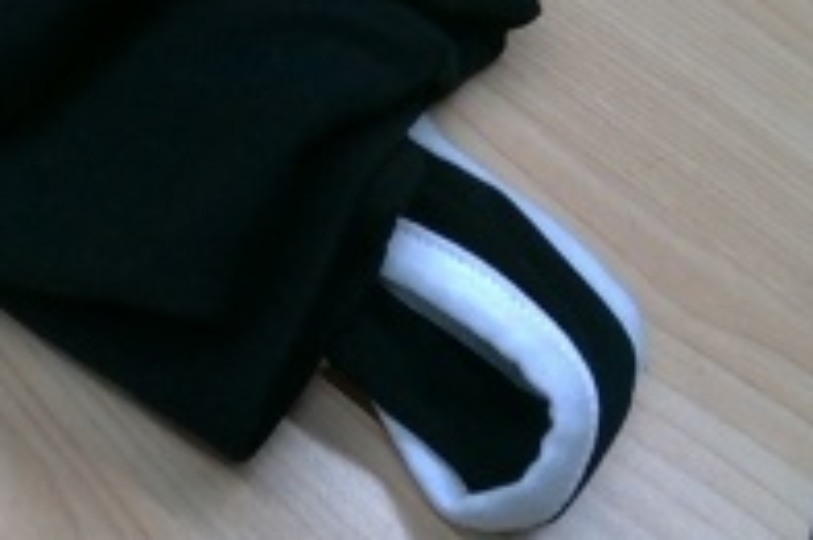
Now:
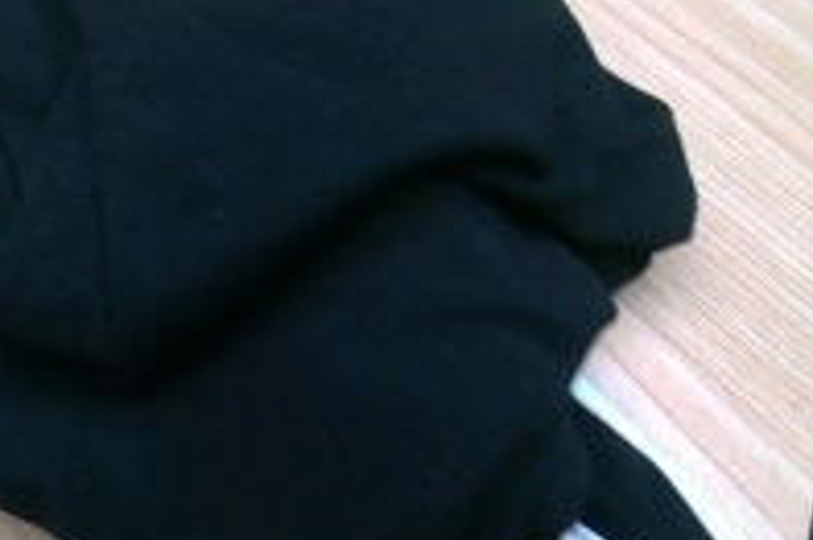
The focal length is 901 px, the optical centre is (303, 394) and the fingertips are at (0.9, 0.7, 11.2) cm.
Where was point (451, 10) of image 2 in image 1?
out of view
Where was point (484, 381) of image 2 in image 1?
[309, 72]
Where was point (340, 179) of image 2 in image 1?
out of view
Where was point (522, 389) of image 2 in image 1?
[346, 79]
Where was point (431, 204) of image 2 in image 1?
out of view
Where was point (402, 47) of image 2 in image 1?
out of view
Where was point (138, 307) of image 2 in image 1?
out of view
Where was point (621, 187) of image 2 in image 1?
out of view
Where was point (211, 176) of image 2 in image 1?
out of view
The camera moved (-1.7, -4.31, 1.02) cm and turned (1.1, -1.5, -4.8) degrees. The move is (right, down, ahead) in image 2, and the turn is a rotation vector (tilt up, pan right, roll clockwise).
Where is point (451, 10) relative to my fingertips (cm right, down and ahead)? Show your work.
Same point in image 1: out of view, so can't triangulate
Estimated depth ≈ 16.1 cm
Right of the camera = (x - centre x) · depth / focal length = (451 - 303) · 16.1 / 901 = 2.6 cm
Down from the camera = (y - centre y) · depth / focal length = (10 - 394) · 16.1 / 901 = -6.9 cm
Offset = (right, down, depth) - fingertips = (2.6, -6.9, 16.1) - (0.9, 0.7, 11.2) = (1.7, -7.6, 4.9) cm
Between the fingers? no
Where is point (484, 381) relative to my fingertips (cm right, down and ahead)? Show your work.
Same point in image 1: (309, 72)
Lens distortion: small
With the camera's turn undone = (309, 72) rotated by (-1.1, 1.5, 4.8) degrees = (359, 94)
Parallax in y = 94 - 381 = -287 px
Pixels from centre = 94 - 394 = -300 px
Depth = (focal length · move down - pixels from centre · move ahead) / parallax = (901 · (-4.31) - (-300) · 1.02) / (-287) = (-3883.31 - (-306)) / (-287) = -3577.31 / (-287) = 12.5 cm
Right of the camera = (x - centre x) · depth / focal length = (484 - 303) · 12.5 / 901 = 2.5 cm
Down from the camera = (y - centre y) · depth / focal length = (381 - 394) · 12.5 / 901 = -0.2 cm
Offset = (right, down, depth) - fingertips = (2.5, -0.2, 12.5) - (0.9, 0.7, 11.2) = (1.6, -0.9, 1.3) cm
Between the fingers? maybe
